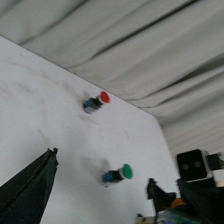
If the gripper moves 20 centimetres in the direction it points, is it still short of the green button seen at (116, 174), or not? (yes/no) Yes.
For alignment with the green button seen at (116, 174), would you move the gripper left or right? left
